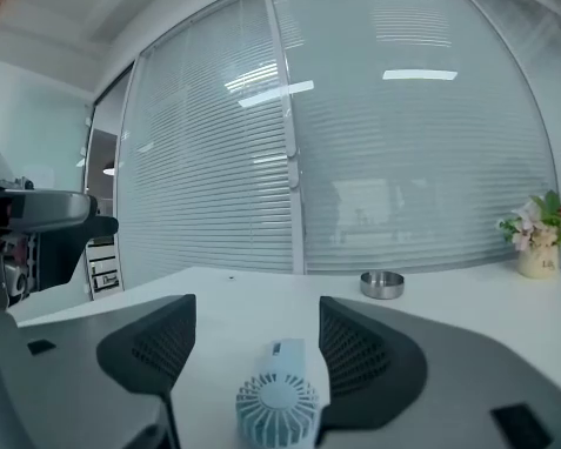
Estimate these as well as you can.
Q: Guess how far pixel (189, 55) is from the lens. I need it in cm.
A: Depth: 64.8 centimetres.
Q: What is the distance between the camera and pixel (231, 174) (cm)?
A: That's 60.0 centimetres.
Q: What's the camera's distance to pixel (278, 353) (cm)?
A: It's roughly 18.9 centimetres from the lens.
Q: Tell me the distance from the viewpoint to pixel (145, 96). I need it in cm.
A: The camera is 74.8 centimetres from pixel (145, 96).
